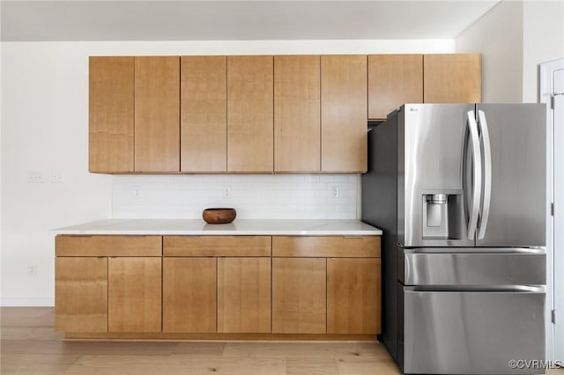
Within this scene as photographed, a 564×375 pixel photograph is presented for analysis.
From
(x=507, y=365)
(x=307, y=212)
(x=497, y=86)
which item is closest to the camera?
(x=507, y=365)

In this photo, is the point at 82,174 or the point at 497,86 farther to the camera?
the point at 82,174

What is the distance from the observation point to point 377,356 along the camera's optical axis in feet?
8.00

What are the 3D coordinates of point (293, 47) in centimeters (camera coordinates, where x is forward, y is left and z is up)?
(334, -12, 138)

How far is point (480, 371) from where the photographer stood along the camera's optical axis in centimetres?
211

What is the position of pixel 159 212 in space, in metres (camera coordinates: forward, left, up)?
(3.36, 1.22, -0.25)

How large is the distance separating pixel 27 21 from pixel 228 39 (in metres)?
1.78

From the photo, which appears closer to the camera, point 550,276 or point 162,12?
point 550,276

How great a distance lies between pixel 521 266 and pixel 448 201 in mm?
581

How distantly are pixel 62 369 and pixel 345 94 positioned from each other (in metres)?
2.95

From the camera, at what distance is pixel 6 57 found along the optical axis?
3.42 metres

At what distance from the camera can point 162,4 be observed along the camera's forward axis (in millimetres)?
2738

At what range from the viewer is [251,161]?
2.96 m

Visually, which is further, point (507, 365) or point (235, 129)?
point (235, 129)

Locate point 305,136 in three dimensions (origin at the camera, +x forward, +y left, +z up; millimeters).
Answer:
(2934, -203, 441)

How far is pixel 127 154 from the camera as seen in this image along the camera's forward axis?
2.96 metres

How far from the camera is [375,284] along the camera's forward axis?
2.55 metres

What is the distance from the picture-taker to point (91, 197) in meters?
3.41

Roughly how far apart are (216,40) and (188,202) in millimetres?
1640

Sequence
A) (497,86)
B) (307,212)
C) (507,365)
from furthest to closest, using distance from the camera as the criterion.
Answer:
(307,212) > (497,86) > (507,365)

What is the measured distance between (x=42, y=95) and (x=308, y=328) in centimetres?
340

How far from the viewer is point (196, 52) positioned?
11.0ft

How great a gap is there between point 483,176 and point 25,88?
4.15 m
